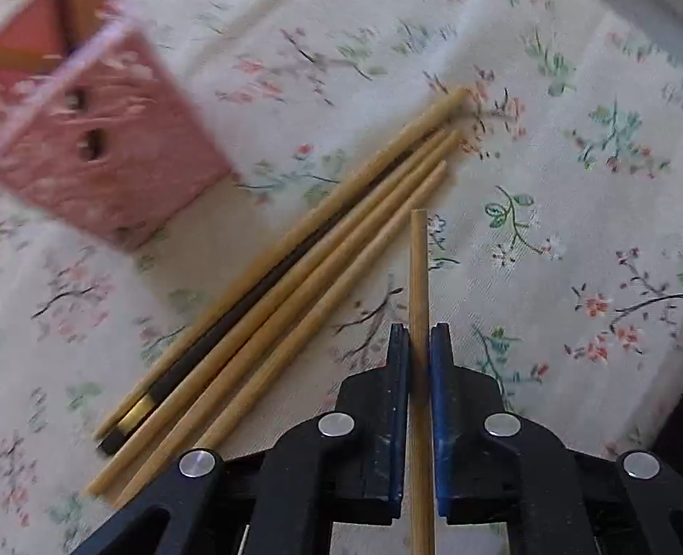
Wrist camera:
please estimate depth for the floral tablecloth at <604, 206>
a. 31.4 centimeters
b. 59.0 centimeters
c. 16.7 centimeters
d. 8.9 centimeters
c.
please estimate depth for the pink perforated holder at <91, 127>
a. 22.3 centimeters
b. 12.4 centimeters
b.
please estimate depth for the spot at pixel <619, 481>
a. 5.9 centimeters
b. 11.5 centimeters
a.
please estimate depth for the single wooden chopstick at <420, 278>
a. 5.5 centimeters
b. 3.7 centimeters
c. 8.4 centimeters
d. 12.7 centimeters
d.
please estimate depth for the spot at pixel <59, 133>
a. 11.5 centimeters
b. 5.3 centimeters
a.
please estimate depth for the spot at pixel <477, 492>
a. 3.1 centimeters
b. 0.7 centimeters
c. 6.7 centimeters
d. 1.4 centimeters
c.
